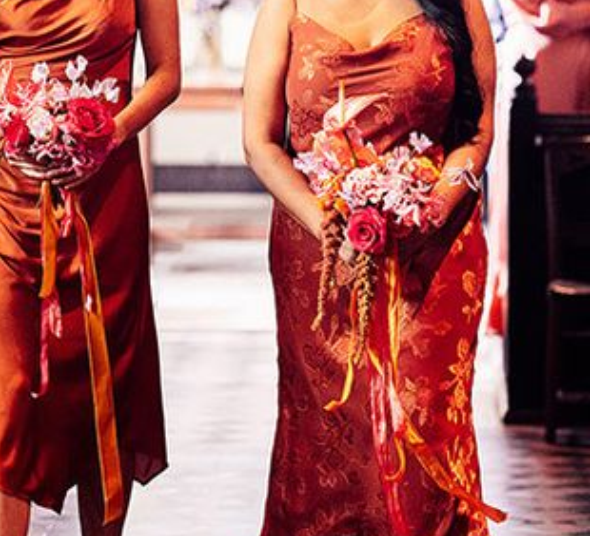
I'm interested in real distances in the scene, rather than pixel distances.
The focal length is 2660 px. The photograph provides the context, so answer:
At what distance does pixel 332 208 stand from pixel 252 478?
2886 millimetres

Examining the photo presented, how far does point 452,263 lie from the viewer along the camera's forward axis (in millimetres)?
5194

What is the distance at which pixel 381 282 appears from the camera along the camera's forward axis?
5.19m

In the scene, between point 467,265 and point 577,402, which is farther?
point 577,402

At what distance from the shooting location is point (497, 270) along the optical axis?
10.2 meters

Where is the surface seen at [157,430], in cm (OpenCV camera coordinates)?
(-28, 33, 548)

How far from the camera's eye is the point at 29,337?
5333 millimetres

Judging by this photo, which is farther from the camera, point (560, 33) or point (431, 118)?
point (560, 33)

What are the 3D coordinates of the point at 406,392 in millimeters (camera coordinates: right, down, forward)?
(217, 243, 5194)

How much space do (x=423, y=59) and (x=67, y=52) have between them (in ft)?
2.33

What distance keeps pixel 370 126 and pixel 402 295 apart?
34 centimetres

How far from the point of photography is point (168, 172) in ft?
55.2

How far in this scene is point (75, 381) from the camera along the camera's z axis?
537cm

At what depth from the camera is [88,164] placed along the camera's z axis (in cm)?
520

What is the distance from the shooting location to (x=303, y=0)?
529 centimetres

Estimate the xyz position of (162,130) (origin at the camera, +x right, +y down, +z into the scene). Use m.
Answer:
(-0.84, -0.88, 16.85)

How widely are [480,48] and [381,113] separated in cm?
25

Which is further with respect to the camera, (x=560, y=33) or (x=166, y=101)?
(x=560, y=33)

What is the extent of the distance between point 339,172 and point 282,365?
473 millimetres

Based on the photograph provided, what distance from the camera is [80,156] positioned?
5.18 meters

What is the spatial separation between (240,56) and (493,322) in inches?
226
